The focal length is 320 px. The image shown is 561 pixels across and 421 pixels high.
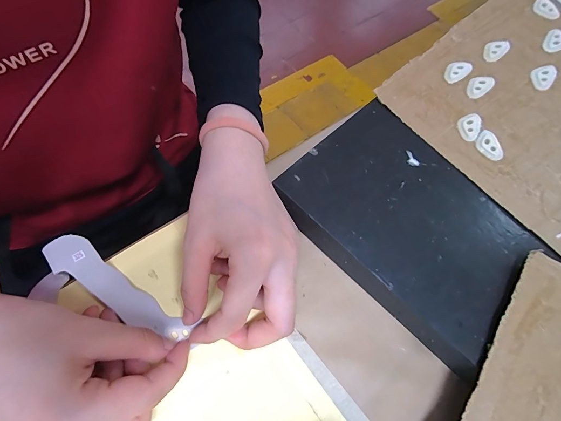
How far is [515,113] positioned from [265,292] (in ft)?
0.843

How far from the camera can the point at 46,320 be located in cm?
15.1

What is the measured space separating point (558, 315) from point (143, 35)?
33.3 cm

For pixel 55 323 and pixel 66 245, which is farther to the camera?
pixel 66 245

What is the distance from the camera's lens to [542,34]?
31.0cm

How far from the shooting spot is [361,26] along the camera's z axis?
5.067 feet

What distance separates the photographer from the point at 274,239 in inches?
7.50

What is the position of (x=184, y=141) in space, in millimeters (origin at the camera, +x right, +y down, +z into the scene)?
(-126, -90, 402)

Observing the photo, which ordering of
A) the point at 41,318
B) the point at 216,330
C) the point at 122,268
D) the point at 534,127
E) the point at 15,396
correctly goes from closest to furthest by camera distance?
the point at 15,396
the point at 41,318
the point at 216,330
the point at 122,268
the point at 534,127

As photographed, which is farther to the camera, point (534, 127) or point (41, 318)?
point (534, 127)

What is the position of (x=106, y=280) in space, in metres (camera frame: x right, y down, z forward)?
(-0.120, 0.048, 0.206)

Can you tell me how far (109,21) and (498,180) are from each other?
30.6 centimetres

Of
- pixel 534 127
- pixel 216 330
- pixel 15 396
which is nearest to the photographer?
pixel 15 396

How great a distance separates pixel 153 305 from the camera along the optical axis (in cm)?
21.2

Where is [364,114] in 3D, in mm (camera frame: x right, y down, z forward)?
(73, -85, 286)

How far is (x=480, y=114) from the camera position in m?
0.285

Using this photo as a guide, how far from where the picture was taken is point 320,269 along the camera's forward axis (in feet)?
0.799

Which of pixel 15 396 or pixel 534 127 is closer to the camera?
pixel 15 396

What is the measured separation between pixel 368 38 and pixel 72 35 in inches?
63.06

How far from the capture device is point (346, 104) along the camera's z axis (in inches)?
52.84

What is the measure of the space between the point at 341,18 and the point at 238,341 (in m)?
1.816

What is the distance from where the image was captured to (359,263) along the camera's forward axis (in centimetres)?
22.6

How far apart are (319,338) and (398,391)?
0.058m
